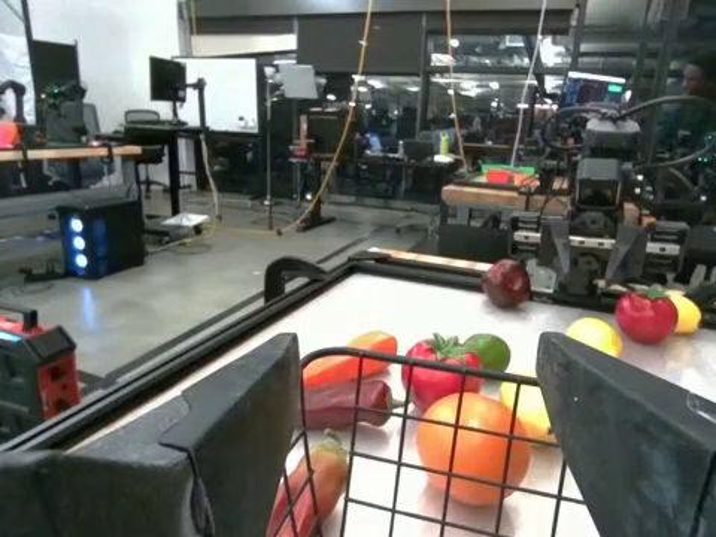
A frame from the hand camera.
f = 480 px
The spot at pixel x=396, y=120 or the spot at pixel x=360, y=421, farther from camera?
The spot at pixel x=396, y=120 is deeper.
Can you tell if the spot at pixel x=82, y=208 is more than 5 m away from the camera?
No.
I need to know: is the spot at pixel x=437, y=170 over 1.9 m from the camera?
Yes.
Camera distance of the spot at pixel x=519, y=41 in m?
That's 4.13 m.
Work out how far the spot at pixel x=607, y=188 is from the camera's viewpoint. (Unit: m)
0.51 m, roughly.
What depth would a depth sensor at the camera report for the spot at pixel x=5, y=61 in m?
Approximately 3.58 m.
